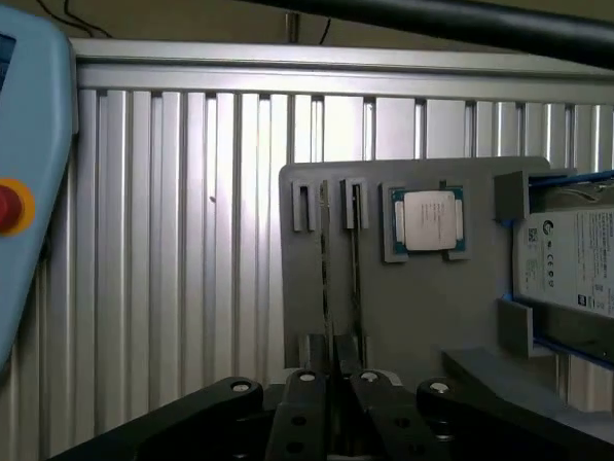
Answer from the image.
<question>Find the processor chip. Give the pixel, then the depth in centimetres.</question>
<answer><425, 219>, 29 centimeters</answer>
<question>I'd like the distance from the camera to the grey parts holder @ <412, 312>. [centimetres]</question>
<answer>Around 30 centimeters.</answer>
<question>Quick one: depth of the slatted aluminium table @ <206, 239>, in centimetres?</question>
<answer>Around 30 centimeters.</answer>
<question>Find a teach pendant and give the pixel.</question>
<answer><10, 186></answer>
